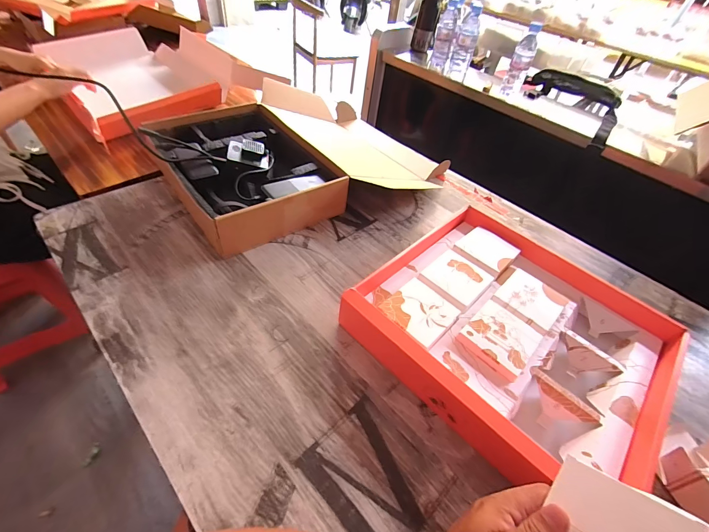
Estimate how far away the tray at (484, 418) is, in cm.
47.2
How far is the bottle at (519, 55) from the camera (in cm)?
95.3
